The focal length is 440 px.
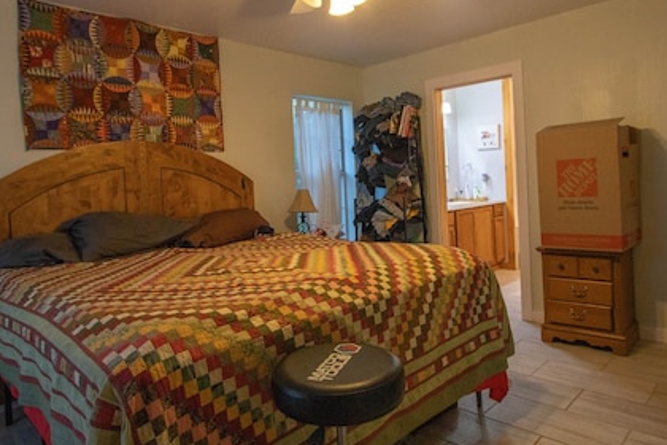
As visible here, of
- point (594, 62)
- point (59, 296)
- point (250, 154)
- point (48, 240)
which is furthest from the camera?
point (250, 154)

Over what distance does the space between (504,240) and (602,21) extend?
3.05 m

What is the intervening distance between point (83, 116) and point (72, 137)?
0.15 metres

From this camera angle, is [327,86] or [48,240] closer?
[48,240]

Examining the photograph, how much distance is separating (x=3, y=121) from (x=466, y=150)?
512 centimetres

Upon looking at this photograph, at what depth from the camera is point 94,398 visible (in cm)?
113

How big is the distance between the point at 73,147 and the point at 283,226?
5.74 ft

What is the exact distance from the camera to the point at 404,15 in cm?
302

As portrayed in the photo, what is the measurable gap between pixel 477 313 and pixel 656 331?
1758 millimetres

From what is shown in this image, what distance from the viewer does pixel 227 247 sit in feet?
9.65

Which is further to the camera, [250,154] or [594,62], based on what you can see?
[250,154]

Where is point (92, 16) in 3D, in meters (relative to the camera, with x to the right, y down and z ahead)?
(-1.57, -1.35, 2.83)

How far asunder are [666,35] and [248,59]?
3071mm

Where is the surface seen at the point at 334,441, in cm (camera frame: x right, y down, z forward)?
(1, 71, 153)

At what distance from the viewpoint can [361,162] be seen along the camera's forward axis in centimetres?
439

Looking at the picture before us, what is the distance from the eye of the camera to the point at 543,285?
312 cm

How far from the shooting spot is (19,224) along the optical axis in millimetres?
2629

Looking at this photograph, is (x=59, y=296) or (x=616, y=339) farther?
(x=616, y=339)

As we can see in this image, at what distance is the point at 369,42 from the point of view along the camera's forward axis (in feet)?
11.9

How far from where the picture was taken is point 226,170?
3499 millimetres

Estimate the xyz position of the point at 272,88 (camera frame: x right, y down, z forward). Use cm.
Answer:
(-53, -120, 381)

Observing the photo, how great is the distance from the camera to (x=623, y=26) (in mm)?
2853

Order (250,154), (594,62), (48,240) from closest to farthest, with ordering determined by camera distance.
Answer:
(48,240)
(594,62)
(250,154)
